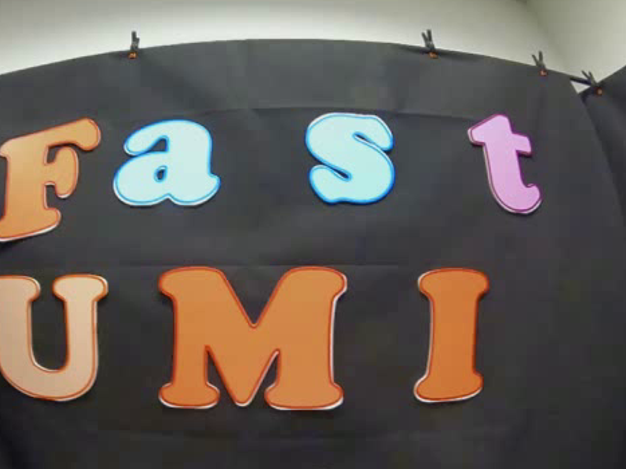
**Depth estimate for point (284,95), please.
A. 96.9 cm B. 174.7 cm C. 568.5 cm D. 315.2 cm**
A

**How far does point (241,174) sit from point (252,215)?
A. 30.9 cm B. 10.8 cm C. 6.3 cm D. 18.2 cm**
B

**the depth at point (294,272)?
A. 52.6 cm B. 127.6 cm C. 33.8 cm D. 81.9 cm**
D

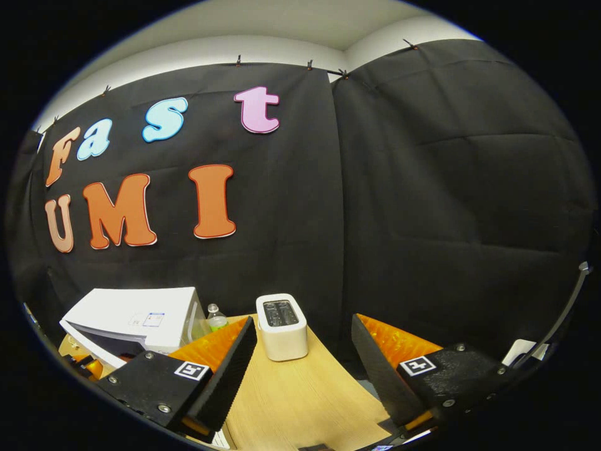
**Depth estimate for the microwave at (141,316), please.
A. 17.4 cm B. 31.8 cm C. 58.0 cm D. 106.0 cm**
B

**How far does the white toaster at (281,326) sit from point (429,188)?
A. 38.3 cm B. 65.7 cm**
B

**the depth at the white toaster at (281,326)?
A. 11.9 cm B. 45.2 cm C. 23.2 cm D. 6.1 cm**
B

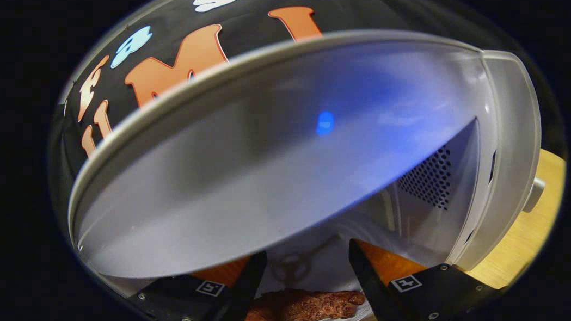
**Depth estimate for point (265,39), please.
A. 39.1 cm B. 19.7 cm**
A

**How far does point (226,51) sit from point (265,39)?
A. 11.9 cm B. 20.0 cm**
A

**the depth at point (226,51)?
A. 37.8 cm B. 20.0 cm**
A

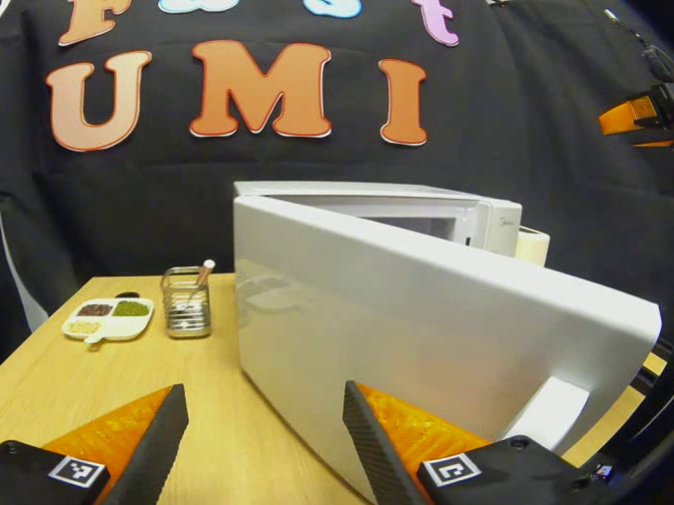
**Depth estimate for the white microwave oven at (390,198), please.
A. 23.1 cm B. 38.4 cm**
B

**How far does point (405,480) sit from the white microwave oven at (390,198)?
A. 148.7 cm B. 306.8 cm C. 72.1 cm D. 34.9 cm**
D

**the depth at point (488,226)?
A. 23.0 cm B. 43.2 cm**
B

